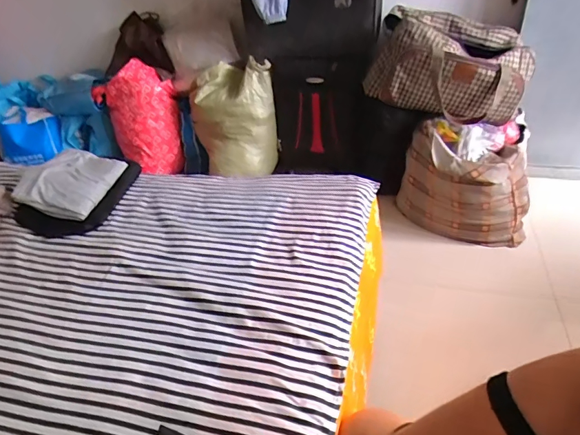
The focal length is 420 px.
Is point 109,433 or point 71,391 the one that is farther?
point 71,391

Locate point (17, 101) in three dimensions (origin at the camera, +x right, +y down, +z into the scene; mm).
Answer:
(-1253, -534, 1921)

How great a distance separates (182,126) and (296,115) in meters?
0.510

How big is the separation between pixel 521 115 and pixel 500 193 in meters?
0.378

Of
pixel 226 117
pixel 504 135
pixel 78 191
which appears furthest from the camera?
pixel 226 117

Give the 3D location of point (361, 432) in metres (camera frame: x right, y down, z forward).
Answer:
(0.099, 0.300, 0.582)

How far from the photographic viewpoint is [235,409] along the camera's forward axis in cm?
59.9

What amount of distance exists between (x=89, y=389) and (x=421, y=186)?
3.993 feet

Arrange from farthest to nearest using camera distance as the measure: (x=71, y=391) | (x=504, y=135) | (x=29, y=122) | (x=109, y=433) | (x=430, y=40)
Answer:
(x=29, y=122)
(x=504, y=135)
(x=430, y=40)
(x=71, y=391)
(x=109, y=433)

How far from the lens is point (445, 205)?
1445 millimetres

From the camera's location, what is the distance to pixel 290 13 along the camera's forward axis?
1389 mm

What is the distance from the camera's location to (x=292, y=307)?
727 mm

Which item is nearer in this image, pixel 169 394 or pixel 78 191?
pixel 169 394

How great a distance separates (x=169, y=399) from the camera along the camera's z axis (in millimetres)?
617

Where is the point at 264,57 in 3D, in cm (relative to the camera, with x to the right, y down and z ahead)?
(-9.5, -60.4, 157.4)

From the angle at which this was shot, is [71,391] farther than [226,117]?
No

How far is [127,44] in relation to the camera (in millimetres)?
1729

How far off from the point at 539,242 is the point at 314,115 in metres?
0.981

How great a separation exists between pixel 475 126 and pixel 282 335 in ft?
3.615

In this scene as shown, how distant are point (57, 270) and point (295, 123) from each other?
1109 mm

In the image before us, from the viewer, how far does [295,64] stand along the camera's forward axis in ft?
4.955

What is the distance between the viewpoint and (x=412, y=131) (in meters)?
1.539

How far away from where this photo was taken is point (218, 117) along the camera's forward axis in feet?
5.430
